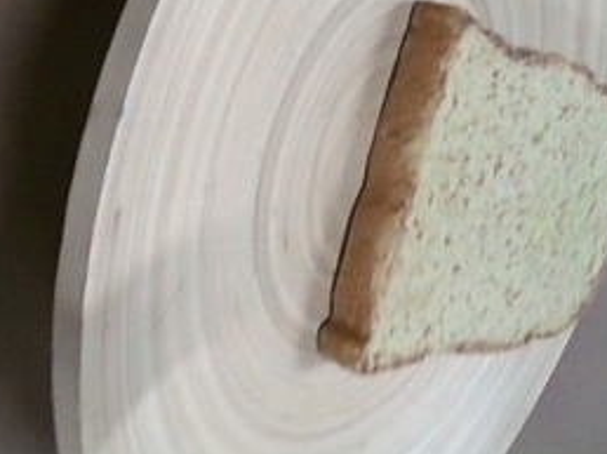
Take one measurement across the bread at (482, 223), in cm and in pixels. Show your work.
Physical size: about 10.7 cm
Opposite edges: (447, 351), (531, 52)
Apparent size = sqrt((531 - 447)^2 + (351 - 52)^2) = 311 px
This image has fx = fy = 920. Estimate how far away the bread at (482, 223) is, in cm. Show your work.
Depth = focal length * physical size / apparent size = 920 * 10.7 / 311 = 31.7 cm
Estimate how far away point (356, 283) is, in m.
0.291
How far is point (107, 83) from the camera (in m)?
0.164
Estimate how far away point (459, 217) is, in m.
0.304
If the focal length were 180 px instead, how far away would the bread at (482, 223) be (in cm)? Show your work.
Depth = focal length * physical size / apparent size = 180 * 10.7 / 311 = 6.2 cm
